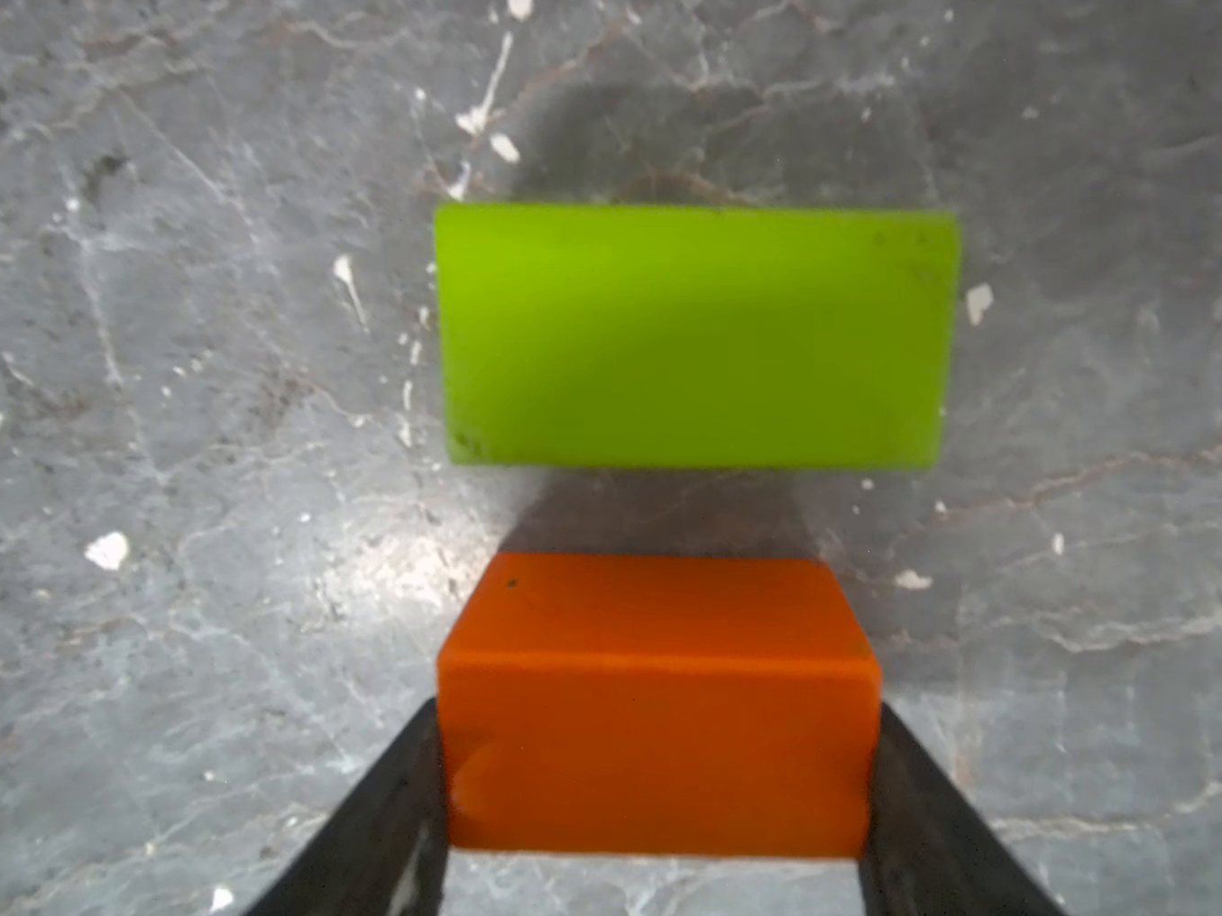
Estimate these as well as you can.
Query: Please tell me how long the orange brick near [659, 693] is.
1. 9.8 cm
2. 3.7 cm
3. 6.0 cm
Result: 3.
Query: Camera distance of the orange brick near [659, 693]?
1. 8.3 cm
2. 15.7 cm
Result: 1.
